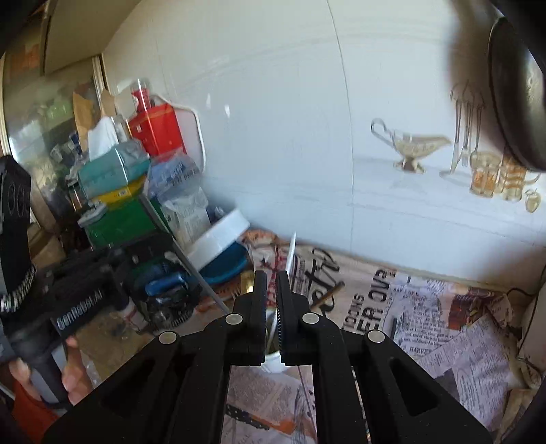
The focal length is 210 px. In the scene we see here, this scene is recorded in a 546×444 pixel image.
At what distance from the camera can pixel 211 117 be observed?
1.352 ft

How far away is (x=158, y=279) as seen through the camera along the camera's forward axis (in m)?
0.452

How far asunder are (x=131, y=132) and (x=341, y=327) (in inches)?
27.54

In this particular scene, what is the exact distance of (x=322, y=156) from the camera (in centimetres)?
34.3

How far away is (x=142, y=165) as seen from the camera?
0.440 m

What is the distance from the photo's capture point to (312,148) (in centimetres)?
34.4

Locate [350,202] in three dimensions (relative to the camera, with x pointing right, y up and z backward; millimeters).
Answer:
(153, 43, -364)

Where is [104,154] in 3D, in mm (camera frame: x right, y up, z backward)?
(-381, 166, -366)

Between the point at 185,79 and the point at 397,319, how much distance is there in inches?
26.98

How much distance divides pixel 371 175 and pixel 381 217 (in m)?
0.082

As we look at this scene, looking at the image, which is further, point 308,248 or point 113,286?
point 308,248

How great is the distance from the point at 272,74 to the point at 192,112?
0.231 m

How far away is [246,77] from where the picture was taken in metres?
0.315

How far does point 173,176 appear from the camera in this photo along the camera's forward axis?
1.342ft

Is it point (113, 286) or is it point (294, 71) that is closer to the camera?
point (113, 286)

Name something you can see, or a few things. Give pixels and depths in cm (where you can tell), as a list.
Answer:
- white stick (290, 256)
- newspaper cover (444, 318)
- gold spoon (248, 286)
- cup (273, 362): 26.2 cm
- brown chopstick (328, 294): 41.4 cm

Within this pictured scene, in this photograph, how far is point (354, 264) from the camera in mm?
401

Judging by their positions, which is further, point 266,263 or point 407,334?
point 266,263
